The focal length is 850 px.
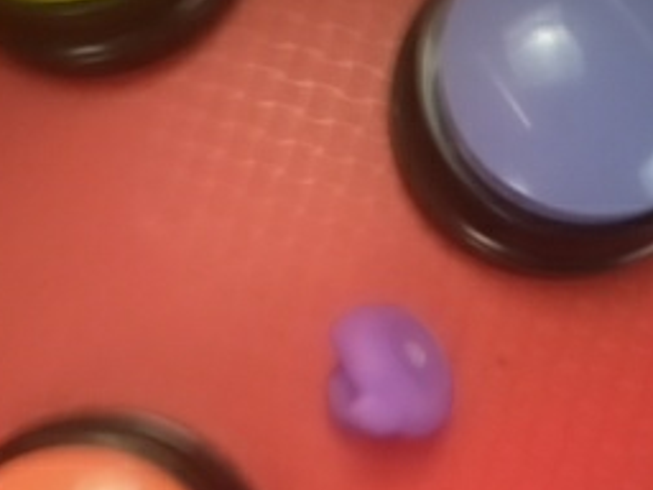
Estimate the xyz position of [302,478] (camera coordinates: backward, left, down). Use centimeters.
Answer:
(-20.8, 0.6, 5.8)

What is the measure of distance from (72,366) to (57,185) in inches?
1.89

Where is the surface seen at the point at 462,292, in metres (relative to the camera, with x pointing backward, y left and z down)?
(-0.218, -0.035, 0.012)

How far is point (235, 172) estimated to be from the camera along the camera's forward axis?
0.226 m

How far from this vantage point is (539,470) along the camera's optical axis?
0.680ft

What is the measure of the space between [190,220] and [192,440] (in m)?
0.058

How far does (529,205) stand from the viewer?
0.645ft

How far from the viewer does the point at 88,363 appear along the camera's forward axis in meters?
0.215

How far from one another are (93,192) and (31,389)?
2.11 inches

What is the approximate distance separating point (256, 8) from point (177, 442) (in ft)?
0.384

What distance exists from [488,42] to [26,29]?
0.376 feet

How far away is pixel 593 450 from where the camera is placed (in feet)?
0.683

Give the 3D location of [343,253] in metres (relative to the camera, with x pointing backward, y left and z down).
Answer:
(-0.221, -0.004, 0.002)

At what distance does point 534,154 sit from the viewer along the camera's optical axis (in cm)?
19.6

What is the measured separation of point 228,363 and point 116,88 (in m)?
0.079

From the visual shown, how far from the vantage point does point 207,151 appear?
0.228 m

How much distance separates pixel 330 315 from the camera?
21.7 centimetres

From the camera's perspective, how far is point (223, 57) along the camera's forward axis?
23.3cm
